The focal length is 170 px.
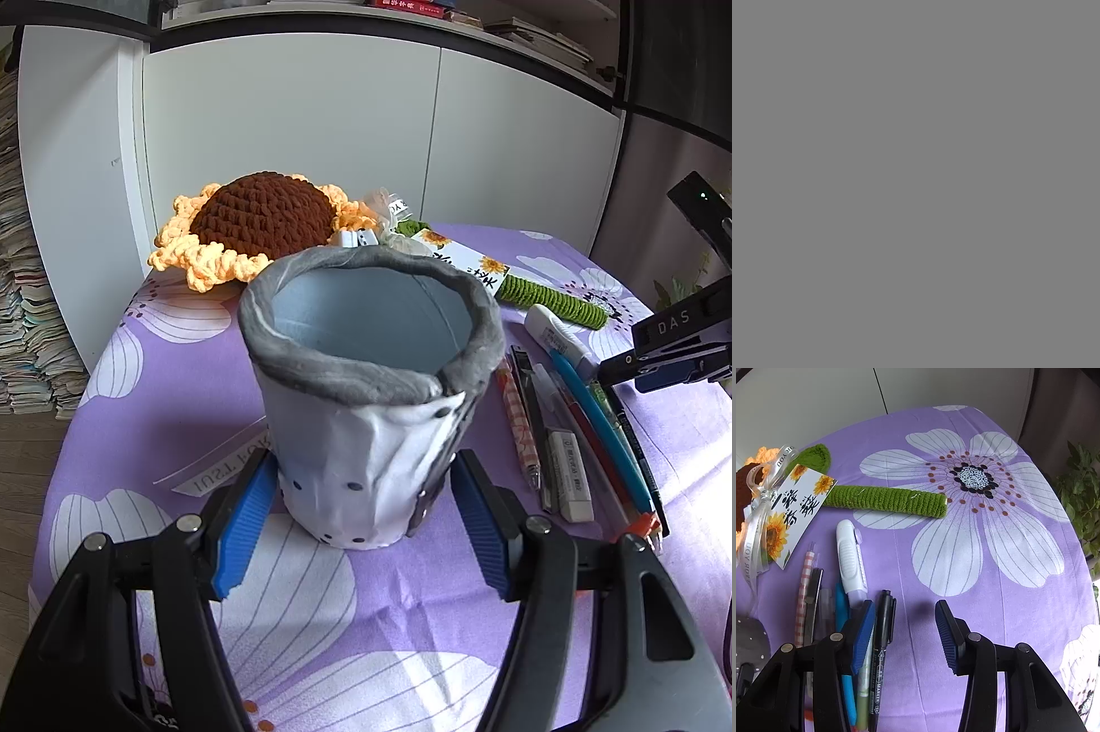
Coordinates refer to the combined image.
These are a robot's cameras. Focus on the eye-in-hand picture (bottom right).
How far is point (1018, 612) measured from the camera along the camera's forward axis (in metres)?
0.12

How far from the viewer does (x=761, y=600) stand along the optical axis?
14.2cm

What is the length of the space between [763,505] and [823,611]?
5.42 inches

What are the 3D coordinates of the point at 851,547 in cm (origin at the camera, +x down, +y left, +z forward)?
(-0.3, 5.3, 13.1)

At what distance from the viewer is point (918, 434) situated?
21.3cm

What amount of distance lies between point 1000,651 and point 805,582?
16.7 cm

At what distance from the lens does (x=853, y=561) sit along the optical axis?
0.13 metres

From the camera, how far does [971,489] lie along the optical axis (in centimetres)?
16.9

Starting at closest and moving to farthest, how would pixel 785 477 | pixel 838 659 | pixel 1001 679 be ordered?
1. pixel 838 659
2. pixel 1001 679
3. pixel 785 477

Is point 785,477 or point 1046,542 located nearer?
point 1046,542

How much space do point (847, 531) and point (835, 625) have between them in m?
0.08

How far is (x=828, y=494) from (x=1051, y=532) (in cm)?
23.3

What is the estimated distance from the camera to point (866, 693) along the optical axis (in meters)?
0.10

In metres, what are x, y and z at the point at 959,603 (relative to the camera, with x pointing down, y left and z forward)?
(0.042, -0.034, 0.129)

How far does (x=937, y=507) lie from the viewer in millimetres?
143

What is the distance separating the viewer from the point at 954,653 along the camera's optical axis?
65mm

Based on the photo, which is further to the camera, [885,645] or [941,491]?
[941,491]
